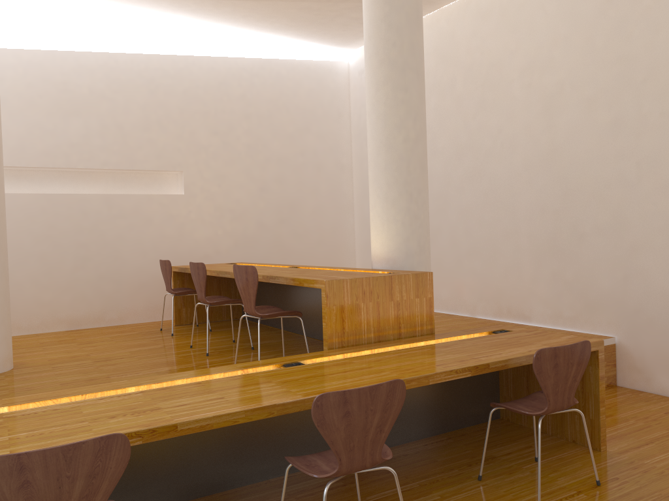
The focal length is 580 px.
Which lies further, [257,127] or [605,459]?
[257,127]

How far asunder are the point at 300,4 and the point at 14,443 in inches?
200

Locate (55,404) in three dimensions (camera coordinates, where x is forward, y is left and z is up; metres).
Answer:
(2.34, 1.12, -0.62)

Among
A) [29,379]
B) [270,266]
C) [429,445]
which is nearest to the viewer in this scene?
[429,445]

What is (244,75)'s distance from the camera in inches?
268

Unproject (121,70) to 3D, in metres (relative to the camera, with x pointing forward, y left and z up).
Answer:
(6.11, 2.24, 1.90)

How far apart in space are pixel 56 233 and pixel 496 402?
4.49 meters

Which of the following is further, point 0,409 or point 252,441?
point 252,441

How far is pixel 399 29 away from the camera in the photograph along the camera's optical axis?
13.0ft

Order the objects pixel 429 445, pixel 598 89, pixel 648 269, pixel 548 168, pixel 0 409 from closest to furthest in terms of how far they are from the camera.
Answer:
pixel 0 409 < pixel 429 445 < pixel 648 269 < pixel 598 89 < pixel 548 168

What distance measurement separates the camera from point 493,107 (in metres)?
5.42

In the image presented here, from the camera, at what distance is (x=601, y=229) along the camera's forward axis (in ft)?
14.8

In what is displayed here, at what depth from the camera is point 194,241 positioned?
6503 mm

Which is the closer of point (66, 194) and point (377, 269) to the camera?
point (377, 269)

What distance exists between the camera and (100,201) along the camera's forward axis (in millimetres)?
6006

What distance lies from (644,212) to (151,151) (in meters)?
4.77

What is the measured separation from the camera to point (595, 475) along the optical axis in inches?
107

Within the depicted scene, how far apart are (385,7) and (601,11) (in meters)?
1.76

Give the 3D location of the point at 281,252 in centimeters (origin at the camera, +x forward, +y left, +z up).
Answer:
(705, 64, -3)

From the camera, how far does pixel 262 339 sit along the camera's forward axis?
4901mm

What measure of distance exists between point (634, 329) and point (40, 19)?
20.2ft

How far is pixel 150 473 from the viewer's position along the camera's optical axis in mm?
2638

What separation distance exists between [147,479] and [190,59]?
5.05 metres
